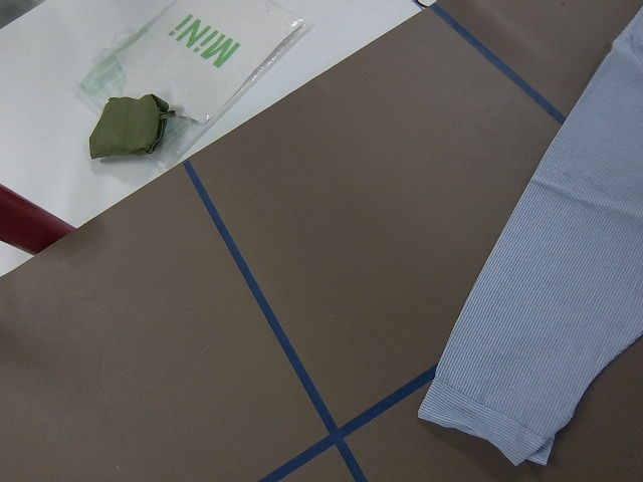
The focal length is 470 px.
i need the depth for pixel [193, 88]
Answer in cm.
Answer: 81.8 cm
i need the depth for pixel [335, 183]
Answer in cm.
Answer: 56.8 cm
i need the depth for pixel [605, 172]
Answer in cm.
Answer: 50.1 cm
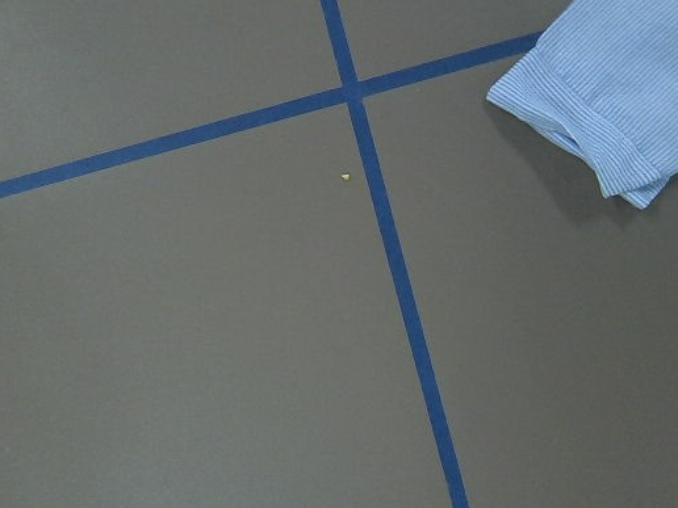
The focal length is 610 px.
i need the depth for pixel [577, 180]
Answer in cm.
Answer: 37.8 cm
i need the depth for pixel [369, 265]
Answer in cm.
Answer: 38.4 cm
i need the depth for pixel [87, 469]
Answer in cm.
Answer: 39.4 cm
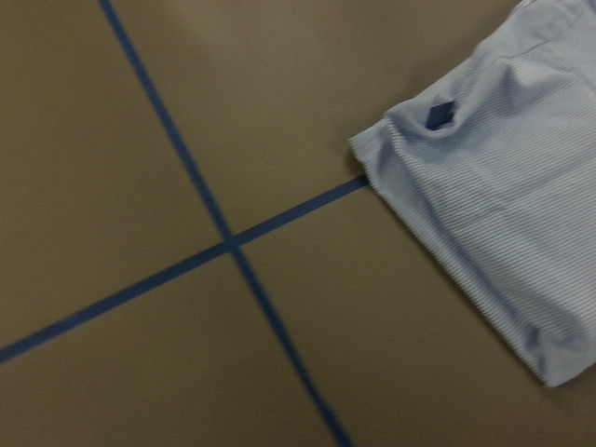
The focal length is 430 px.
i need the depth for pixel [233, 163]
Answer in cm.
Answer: 37.0 cm
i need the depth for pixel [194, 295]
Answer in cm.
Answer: 33.2 cm
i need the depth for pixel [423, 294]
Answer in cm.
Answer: 34.5 cm
